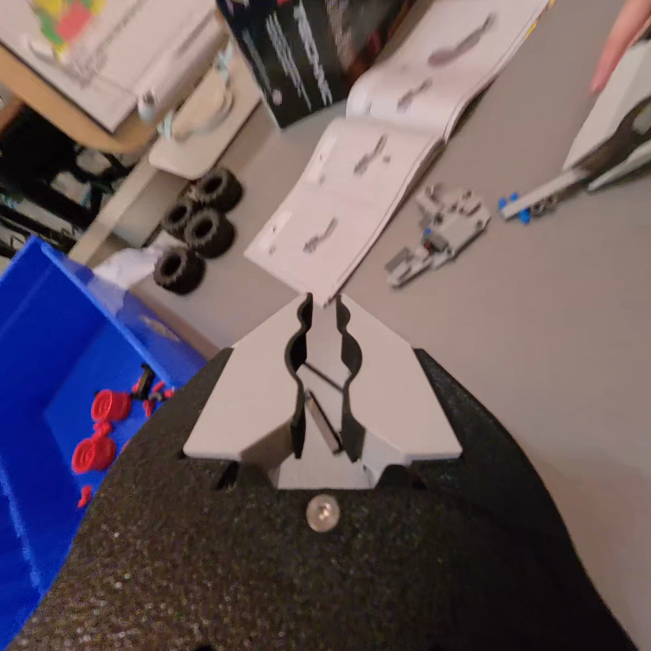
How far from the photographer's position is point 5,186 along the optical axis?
1.671 ft

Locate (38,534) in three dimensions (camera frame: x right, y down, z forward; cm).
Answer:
(-24.3, 17.7, 23.1)

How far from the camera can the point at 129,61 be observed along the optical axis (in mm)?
269

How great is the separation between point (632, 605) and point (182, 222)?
0.46 metres

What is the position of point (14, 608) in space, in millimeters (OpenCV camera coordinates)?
(-213, 194, 187)

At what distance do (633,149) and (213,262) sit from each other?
0.37m

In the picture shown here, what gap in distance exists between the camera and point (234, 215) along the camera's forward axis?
33.7 centimetres

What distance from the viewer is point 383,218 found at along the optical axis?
25.3 centimetres

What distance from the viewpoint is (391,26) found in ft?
1.07

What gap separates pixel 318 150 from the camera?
0.30 m

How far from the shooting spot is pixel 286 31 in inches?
10.58

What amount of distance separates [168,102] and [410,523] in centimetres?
40.4

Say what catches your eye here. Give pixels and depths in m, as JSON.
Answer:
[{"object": "black box", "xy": [292, 53], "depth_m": 0.285}, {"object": "blue bin", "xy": [53, 352], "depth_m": 0.331}, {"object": "beam", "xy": [528, 204], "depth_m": 0.207}]

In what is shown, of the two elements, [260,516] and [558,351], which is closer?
[260,516]

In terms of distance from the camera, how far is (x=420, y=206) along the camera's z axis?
0.23 m

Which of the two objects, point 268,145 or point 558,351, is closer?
point 558,351

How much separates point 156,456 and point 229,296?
252mm

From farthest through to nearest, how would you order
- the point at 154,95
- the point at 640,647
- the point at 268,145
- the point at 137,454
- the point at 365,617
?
the point at 268,145 > the point at 154,95 > the point at 640,647 > the point at 137,454 > the point at 365,617
